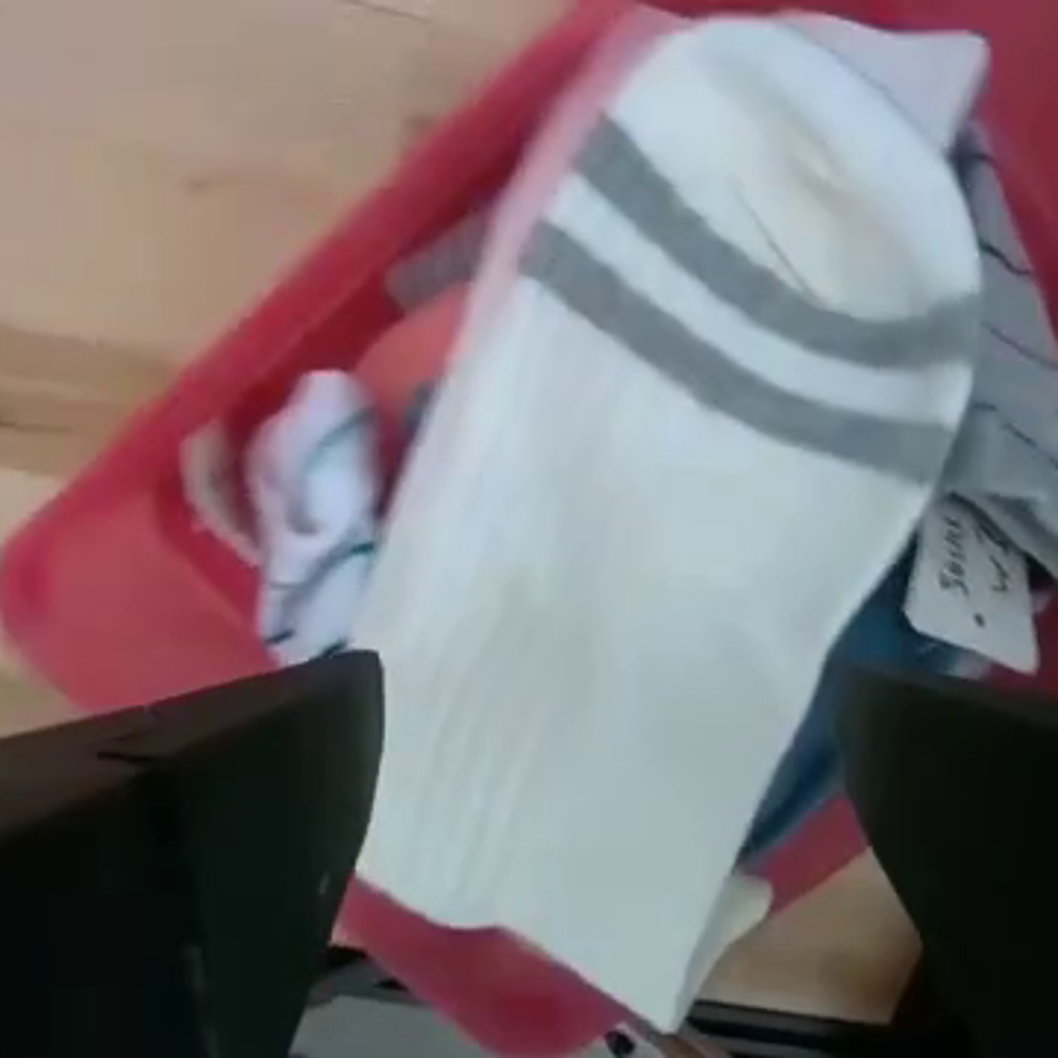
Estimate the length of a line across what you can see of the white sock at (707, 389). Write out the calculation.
Physical size: about 17.7 cm
Edge pixels: (464, 927), (851, 73)
Size in pixels = sqrt((851 - 464)^2 + (927 - 73)^2) = 938 px
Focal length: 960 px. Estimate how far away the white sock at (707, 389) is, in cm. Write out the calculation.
Distance = focal length * physical size / size in pixels = 960 * 17.7 / 938 = 18.1 cm
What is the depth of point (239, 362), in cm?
23.7
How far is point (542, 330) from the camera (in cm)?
18.2
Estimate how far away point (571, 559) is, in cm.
18.7
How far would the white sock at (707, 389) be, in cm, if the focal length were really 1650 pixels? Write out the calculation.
Distance = focal length * physical size / size in pixels = 1650 * 17.7 / 938 = 31.1 cm
